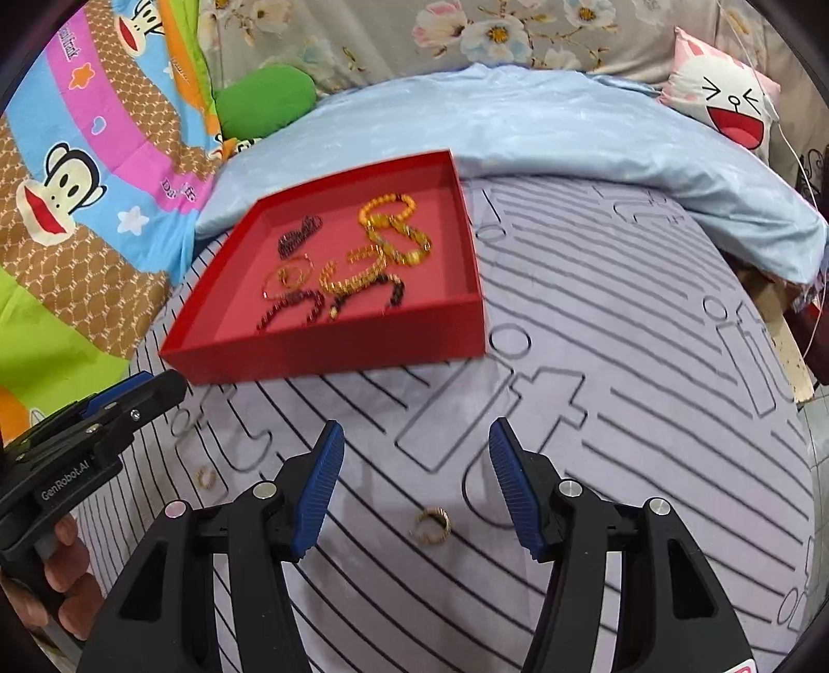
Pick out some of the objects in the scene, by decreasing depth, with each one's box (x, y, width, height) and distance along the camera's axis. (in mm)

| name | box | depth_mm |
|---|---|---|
| green pillow | [215, 65, 101, 75] | 679 |
| dark bead bracelet | [278, 215, 44, 45] | 320 |
| gold bracelet | [358, 193, 58, 35] | 296 |
| gold bracelet | [262, 254, 52, 46] | 296 |
| red box | [160, 151, 325, 234] | 259 |
| dark bead bracelet | [256, 290, 69, 42] | 258 |
| gold bracelet | [364, 216, 68, 50] | 254 |
| gold bracelet | [319, 245, 68, 50] | 244 |
| dark bead bracelet | [329, 273, 76, 47] | 227 |
| gold ring | [195, 466, 22, 24] | 178 |
| gold ring | [410, 507, 42, 39] | 143 |

